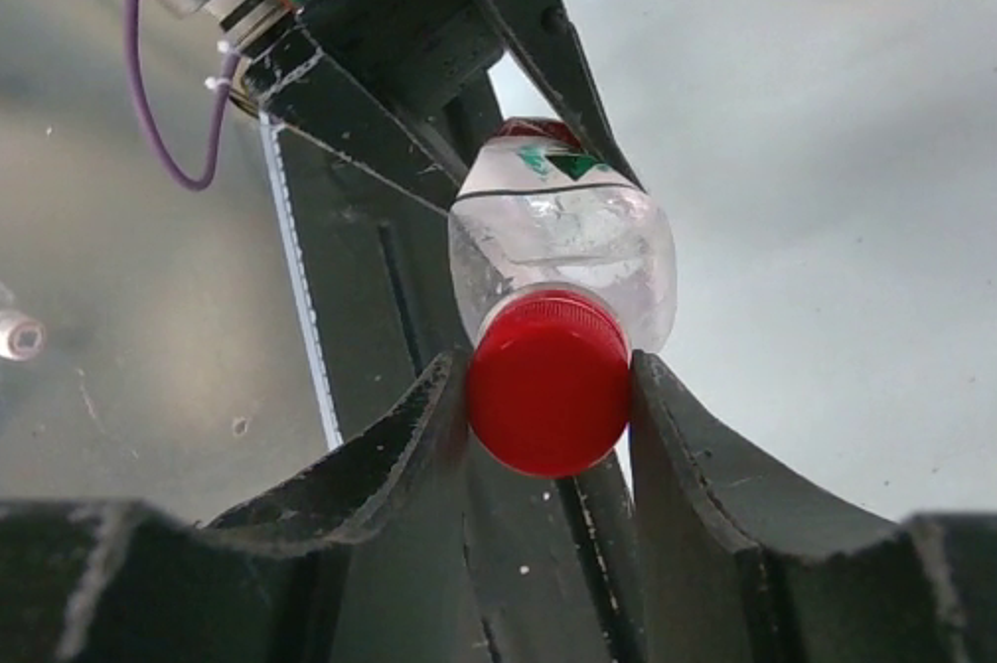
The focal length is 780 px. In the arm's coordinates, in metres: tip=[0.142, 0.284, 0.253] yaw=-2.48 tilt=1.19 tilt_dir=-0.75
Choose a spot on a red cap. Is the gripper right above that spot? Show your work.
Red cap: pixel (545, 383)
Going straight down, the gripper lands at: (551, 366)
Error right in the picture ≈ 0.004 m
Error up in the picture ≈ -0.005 m
Picture right, in the arm's axes = (cos(yaw), sin(yaw)) = (cos(-2.48), sin(-2.48)) = (-0.789, -0.614)
Picture up, in the arm's axes = (-sin(yaw), cos(yaw)) = (0.614, -0.789)
Move = error right × picture right + error up × picture up = 0.004 × (-0.789, -0.614) + (-0.005) × (0.614, -0.789) = (-0.006, 0.001) m
New position = tip + move = (0.142, 0.284) + (-0.006, 0.001) = (0.136, 0.285) m
Distance to move = √((-0.006)² + 0.001²) = 0.006 m
Lined up (within 0.02 m)? 0.006 < 0.02, so yes
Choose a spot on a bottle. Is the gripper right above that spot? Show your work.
Bottle: pixel (559, 249)
Going straight down, the gripper lands at: (551, 366)
Error right in the picture ≈ -0.017 m
Error up in the picture ≈ 0.039 m
Picture right, in the arm's axes = (cos(yaw), sin(yaw)) = (cos(-2.48), sin(-2.48)) = (-0.789, -0.614)
Picture up, in the arm's axes = (-sin(yaw), cos(yaw)) = (0.614, -0.789)
Move = error right × picture right + error up × picture up = -0.017 × (-0.789, -0.614) + 0.039 × (0.614, -0.789) = (0.037, -0.020) m
New position = tip + move = (0.142, 0.284) + (0.037, -0.020) = (0.179, 0.264) m
Distance to move = √(0.037² + (-0.020)²) = 0.042 m
Lined up (within 0.02 m)? 0.042 ≥ 0.02, so no
